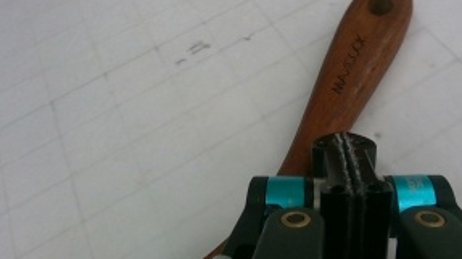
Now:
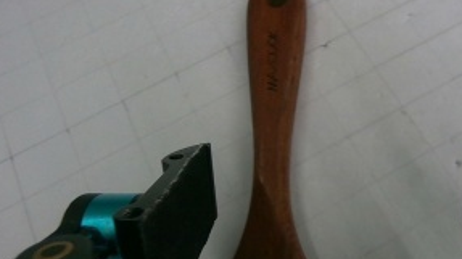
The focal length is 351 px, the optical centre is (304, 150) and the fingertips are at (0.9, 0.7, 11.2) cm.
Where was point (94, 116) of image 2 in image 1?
[22, 118]
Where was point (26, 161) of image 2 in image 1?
out of view
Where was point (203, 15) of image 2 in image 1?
[137, 22]
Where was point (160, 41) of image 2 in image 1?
[94, 47]
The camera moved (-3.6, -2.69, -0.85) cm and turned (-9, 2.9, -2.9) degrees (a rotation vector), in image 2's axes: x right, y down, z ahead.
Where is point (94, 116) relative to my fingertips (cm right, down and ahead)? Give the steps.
In image 1: (22, 118)
Lens distortion: small
Without the rotation = (22, 118) rotated by (9, -2.9, 2.9) degrees = (-15, 42)
Shift in x = -15 − 94 = -109 px
Pixels from centre = -15 − 304 = -319 px
Depth = (focal length × move right − pixels from centre × move ahead) / shift = (351 × (-3.6) − (-319) × (-0.85)) / (-109) = (-1263.6 − 271.15) / (-109) = -1534.75 / (-109) = 14.1 cm
Right of the camera = (x − centre x) × depth / focal length = (94 − 304) × 14.1 / 351 = -8.4 cm
Down from the camera = (y − centre y) × depth / focal length = (116 − 150) × 14.1 / 351 = -1.4 cm
Offset = (right, down, depth) − fingertips = (-8.4, -1.4, 14.1) − (0.9, 0.7, 11.2) = (-9.3, -2.1, 2.9) cm
Would closing now pinch that exact spot? no
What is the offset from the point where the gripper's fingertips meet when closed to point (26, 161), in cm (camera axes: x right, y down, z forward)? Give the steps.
In image 1: out of view, so can't triangulate
Depth by eye ≈ 13.6 cm
Right of the camera = (x − centre x) × depth / focal length = (26 − 304) × 13.6 / 351 = -10.8 cm
Down from the camera = (y − centre y) × depth / focal length = (161 − 150) × 13.6 / 351 = 0.4 cm
Offset = (right, down, depth) − fingertips = (-10.8, 0.4, 13.6) − (0.9, 0.7, 11.2) = (-11.7, -0.3, 2.4) cm
Would closing now pinch that exact spot? no
